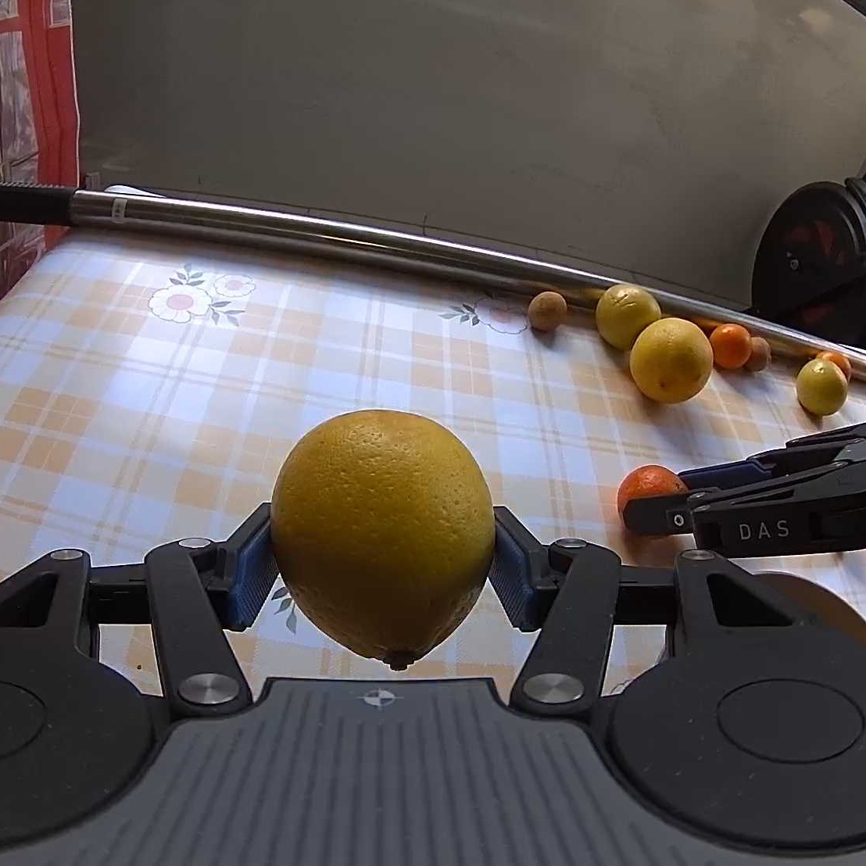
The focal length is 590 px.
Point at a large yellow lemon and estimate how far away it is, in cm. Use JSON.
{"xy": [381, 538], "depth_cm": 10.8}
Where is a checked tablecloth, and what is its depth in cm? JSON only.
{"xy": [94, 397], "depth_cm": 28.3}
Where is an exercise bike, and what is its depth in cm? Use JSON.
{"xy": [838, 257], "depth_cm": 99.8}
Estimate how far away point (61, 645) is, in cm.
6.4
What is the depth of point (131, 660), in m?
0.19
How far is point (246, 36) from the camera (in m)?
1.16
